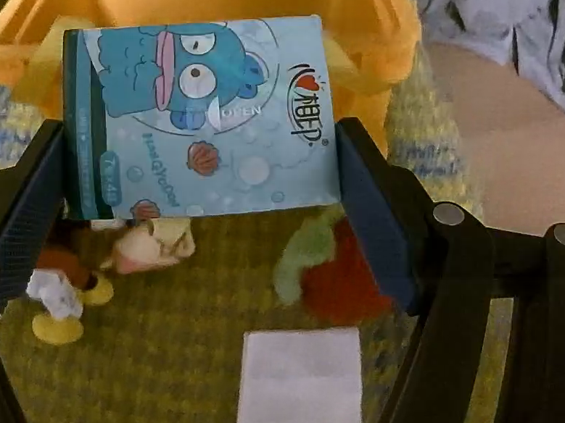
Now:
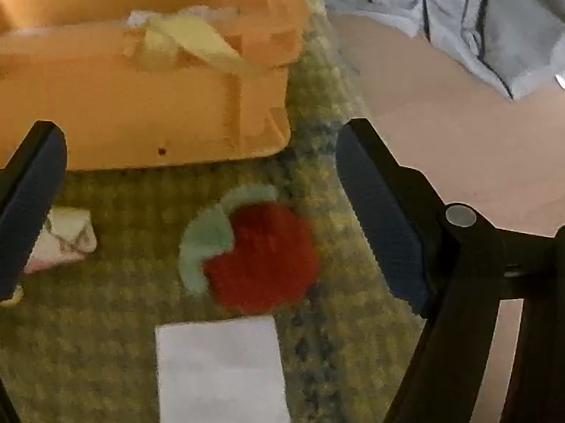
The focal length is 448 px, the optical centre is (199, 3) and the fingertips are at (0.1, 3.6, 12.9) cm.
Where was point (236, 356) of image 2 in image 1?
[318, 365]
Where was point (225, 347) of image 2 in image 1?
[309, 356]
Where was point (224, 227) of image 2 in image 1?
[327, 238]
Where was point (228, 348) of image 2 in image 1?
[312, 357]
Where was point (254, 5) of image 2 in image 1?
[359, 29]
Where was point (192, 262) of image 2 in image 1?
[289, 271]
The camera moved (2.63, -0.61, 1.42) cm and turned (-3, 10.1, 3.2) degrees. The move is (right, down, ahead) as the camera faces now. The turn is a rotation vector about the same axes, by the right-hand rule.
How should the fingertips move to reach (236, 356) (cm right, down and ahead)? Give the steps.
In image 1: (318, 365)
Lens distortion: too large to triangulate
Depth ≈ 21.1 cm
Right of the camera ≈ 2.2 cm
Down from the camera ≈ 21.7 cm
From the fingertips = (right, down, depth) - fingertips = (2.2, 21.7, 21.1) - (0.1, 3.6, 12.9) = (2.1, 18.1, 8.2) cm
Between the fingers? no
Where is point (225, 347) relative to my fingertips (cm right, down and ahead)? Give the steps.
In image 1: (309, 356)
Lens distortion: too large to triangulate
Depth ≈ 21.6 cm
Right of the camera ≈ 1.6 cm
Down from the camera ≈ 21.2 cm
From the fingertips = (right, down, depth) - fingertips = (1.6, 21.2, 21.6) - (0.1, 3.6, 12.9) = (1.5, 17.6, 8.7) cm
Between the fingers? no
